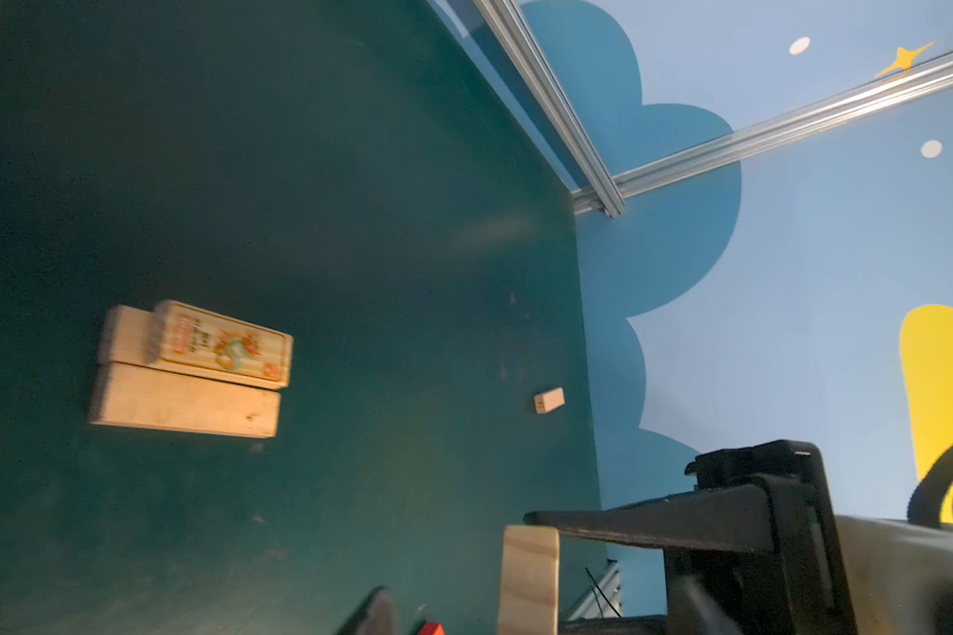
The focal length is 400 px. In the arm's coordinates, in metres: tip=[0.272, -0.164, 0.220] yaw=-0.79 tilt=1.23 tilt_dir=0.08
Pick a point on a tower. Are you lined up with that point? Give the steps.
Tower: pixel (188, 370)
Going straight down, the gripper lands at: (136, 570)
Offset right in the image ≈ -0.010 m (measured parallel to the ground, though from here the point appears right of the landing spot)
Offset up in the image ≈ 0.084 m
Image right, in the arm's axes = (cos(yaw), sin(yaw)) = (cos(-0.79), sin(-0.79)) = (0.704, -0.710)
Image up, in the arm's axes = (-sin(yaw), cos(yaw)) = (0.710, 0.704)
Move = offset right × image right + offset up × image up = -0.010 × (0.704, -0.710) + 0.084 × (0.710, 0.704) = (0.053, 0.066) m
New position = tip + move = (0.272, -0.164) + (0.053, 0.066) = (0.325, -0.098) m
Distance to move = √(0.053² + 0.066²) = 0.085 m
Lined up (within 0.02 m)? 0.085 ≥ 0.02, so no
